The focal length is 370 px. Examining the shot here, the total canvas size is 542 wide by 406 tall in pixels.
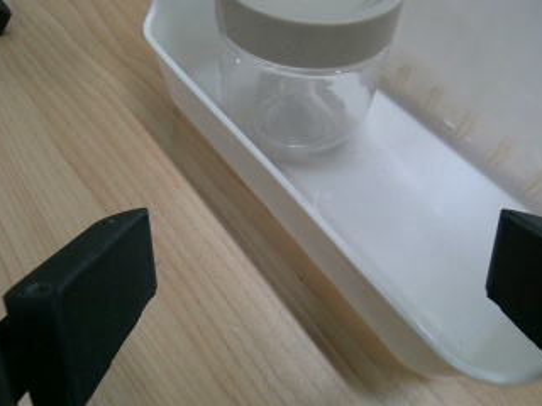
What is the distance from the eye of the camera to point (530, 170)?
19.1 centimetres

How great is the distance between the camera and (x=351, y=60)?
0.458 ft

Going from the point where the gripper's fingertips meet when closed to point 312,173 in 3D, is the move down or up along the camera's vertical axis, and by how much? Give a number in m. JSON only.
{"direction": "up", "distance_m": 0.023}

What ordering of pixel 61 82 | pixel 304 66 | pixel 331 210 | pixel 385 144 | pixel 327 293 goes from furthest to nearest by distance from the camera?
pixel 61 82 > pixel 385 144 > pixel 331 210 > pixel 327 293 > pixel 304 66

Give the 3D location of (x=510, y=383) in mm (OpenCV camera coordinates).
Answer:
(69, 52, 102)

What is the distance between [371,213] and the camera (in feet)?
0.625

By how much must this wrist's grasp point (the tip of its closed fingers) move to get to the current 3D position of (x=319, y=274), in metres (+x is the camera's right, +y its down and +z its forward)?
(0.009, 0.028, 0.062)

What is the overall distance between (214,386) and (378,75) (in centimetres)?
15.1

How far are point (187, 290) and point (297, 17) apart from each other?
12.1cm

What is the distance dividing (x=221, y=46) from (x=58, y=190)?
0.369 ft

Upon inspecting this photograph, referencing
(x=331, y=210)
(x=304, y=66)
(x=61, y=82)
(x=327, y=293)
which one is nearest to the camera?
(x=304, y=66)

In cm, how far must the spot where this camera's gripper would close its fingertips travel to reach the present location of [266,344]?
7.2

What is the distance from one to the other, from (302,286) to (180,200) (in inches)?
3.02

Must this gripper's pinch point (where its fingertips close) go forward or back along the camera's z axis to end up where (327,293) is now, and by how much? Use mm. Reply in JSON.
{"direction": "forward", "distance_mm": 57}

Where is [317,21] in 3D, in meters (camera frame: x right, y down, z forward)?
(0.016, -0.063, 0.127)

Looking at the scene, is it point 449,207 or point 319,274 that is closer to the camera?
point 319,274

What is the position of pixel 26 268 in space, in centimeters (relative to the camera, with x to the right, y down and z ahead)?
(-11.1, 3.0, 17.2)

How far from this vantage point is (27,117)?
0.723 ft

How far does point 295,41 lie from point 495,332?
0.150 m

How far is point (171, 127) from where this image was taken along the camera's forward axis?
220mm

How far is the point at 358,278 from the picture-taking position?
0.411ft

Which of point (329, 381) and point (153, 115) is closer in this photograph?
point (329, 381)

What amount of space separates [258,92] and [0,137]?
0.154m

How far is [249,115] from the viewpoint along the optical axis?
0.597ft

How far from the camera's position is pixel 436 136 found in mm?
219

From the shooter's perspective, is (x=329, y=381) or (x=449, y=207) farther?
(x=449, y=207)

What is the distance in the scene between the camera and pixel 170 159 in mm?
207
